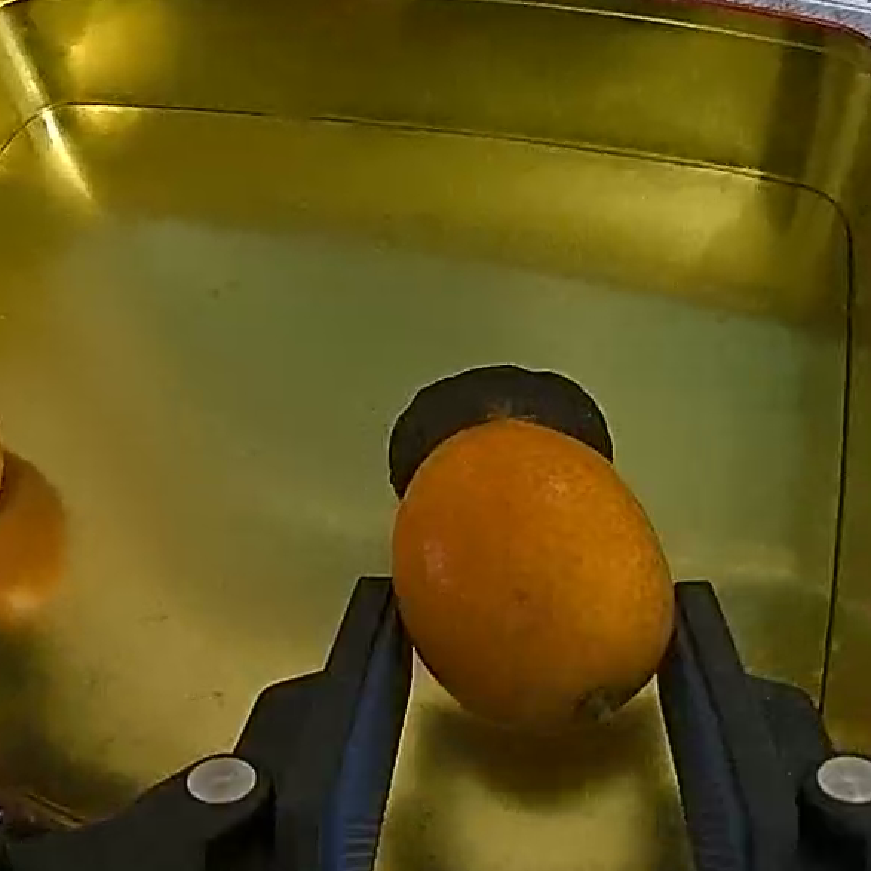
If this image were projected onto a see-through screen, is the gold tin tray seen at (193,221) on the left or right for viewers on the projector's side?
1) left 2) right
1)

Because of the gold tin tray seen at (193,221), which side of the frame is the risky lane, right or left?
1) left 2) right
1)

